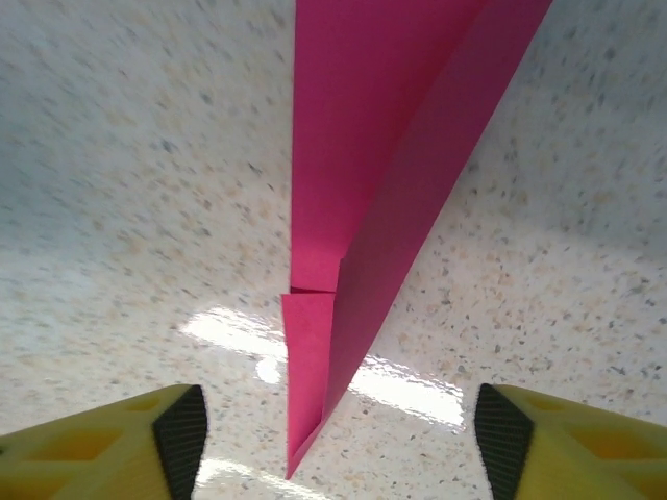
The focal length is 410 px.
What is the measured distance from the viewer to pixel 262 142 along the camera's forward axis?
0.16 metres

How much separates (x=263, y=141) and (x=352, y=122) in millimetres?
36

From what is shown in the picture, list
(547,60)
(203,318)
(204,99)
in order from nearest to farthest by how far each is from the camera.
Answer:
(547,60) → (204,99) → (203,318)

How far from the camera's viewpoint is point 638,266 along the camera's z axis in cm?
13.8

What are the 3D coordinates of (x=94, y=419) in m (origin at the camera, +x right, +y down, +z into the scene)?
(-0.043, 0.029, 0.072)

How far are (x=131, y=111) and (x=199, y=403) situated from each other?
0.438ft

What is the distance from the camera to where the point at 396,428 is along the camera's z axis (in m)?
0.17

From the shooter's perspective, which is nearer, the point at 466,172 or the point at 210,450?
the point at 466,172

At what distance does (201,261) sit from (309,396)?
7.4 cm

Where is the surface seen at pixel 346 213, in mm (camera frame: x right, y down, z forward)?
(4, -16, 157)

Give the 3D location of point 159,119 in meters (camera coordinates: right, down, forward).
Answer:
(-0.072, -0.055, 0.166)

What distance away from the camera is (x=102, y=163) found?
0.580ft

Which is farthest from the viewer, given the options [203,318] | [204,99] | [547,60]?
[203,318]

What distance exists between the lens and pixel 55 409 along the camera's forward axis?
0.21 m

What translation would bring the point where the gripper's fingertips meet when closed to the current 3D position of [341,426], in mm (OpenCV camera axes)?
(1, 40, 84)

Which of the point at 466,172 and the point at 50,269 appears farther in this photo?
the point at 50,269

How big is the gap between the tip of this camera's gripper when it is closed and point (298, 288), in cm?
7.9

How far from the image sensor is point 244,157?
0.531 ft

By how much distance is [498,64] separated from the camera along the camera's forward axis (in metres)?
0.12

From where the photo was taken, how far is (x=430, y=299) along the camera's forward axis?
156 mm

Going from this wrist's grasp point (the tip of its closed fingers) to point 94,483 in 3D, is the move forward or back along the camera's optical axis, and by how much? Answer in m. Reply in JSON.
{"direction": "back", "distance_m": 0.039}

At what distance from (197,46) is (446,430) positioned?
18.2cm

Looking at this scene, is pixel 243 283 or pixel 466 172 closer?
pixel 466 172

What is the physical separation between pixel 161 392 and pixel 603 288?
143 mm

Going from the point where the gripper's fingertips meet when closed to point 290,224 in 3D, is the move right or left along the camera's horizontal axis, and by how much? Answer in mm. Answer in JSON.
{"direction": "left", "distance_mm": 19}

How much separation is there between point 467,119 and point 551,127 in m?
0.03

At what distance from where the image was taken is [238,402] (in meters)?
0.19
